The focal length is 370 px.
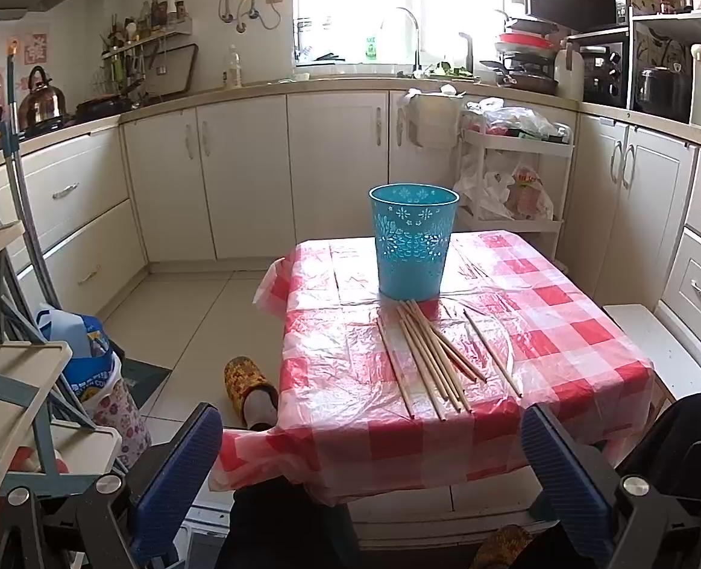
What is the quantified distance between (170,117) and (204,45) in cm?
65.9

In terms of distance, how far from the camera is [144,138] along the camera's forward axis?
51.87 inches

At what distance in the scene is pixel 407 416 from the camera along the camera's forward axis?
14.41 inches

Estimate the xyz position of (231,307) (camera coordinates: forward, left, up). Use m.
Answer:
(1.381, 0.461, -0.085)

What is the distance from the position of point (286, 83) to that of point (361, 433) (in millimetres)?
1274

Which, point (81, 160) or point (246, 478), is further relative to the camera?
point (81, 160)

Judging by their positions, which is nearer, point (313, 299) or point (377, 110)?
point (313, 299)

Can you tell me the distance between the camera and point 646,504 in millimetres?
50

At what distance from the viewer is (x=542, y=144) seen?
1.017m

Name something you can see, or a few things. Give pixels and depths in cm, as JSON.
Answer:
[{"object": "red-checked cloth", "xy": [553, 332], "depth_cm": 48.4}, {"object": "upright blue perforated bin", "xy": [412, 239], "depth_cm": 52.2}]

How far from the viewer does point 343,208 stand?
1.457 metres

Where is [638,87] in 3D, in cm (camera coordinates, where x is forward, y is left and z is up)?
(93.4, -106.7, 76.9)

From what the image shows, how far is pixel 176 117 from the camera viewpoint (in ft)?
4.193

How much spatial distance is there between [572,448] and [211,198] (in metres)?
1.570

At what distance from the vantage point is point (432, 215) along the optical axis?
0.504 meters

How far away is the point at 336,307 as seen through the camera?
56.4 centimetres

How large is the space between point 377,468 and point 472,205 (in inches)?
40.17

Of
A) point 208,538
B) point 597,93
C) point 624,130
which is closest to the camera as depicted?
point 208,538
